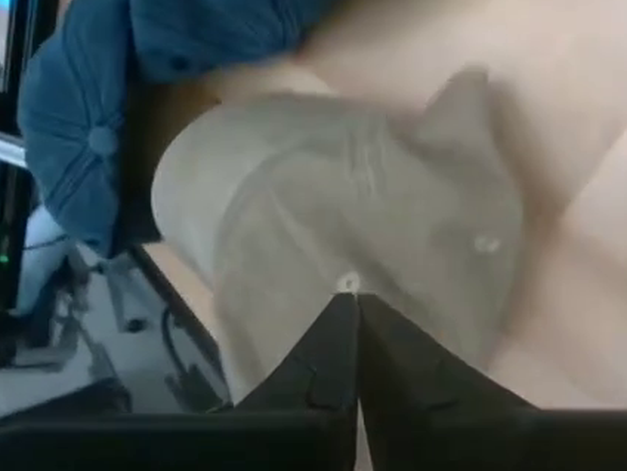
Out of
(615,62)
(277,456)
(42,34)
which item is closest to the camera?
(277,456)

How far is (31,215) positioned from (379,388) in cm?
62.5

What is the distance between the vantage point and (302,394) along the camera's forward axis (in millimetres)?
62

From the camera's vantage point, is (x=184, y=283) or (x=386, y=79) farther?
(x=184, y=283)

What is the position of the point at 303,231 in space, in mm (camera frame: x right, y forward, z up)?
(-4, 202, 2)

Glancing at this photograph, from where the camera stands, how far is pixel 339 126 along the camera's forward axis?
0.208m

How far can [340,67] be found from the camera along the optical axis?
0.250 metres

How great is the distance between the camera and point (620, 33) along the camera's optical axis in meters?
0.169

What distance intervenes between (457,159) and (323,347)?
114 mm

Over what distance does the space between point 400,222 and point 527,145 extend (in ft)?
0.217

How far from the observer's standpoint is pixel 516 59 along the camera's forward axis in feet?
0.633

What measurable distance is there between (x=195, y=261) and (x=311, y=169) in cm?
10.3

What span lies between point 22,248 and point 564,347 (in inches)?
25.00

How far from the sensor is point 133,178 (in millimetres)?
331

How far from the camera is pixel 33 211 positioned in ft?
1.933

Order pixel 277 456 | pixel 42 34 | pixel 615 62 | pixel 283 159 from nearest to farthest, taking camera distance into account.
pixel 277 456 < pixel 615 62 < pixel 283 159 < pixel 42 34

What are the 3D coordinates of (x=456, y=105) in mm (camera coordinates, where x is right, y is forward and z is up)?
(53, 178, 48)

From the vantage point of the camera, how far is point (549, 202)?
0.627 feet

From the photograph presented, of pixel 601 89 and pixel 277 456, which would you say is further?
pixel 601 89

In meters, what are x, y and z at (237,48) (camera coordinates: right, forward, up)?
(-0.043, 0.268, 0.105)

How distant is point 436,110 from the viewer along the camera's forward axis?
18.4 centimetres

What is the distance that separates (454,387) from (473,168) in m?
0.116
